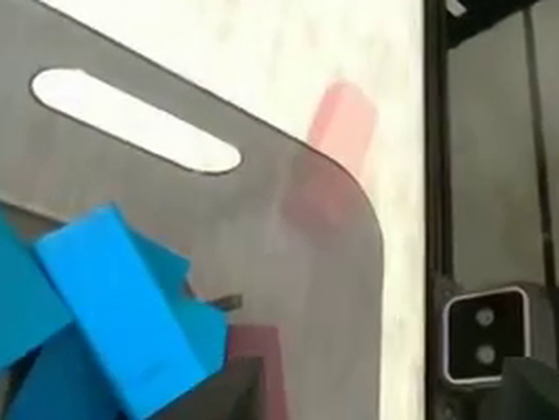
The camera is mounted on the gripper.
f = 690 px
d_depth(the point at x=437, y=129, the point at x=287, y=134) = 85 millimetres.
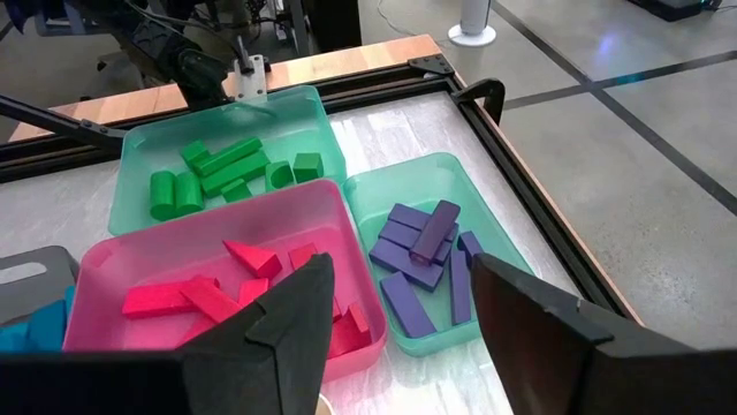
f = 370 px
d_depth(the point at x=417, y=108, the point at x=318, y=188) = 186 millimetres.
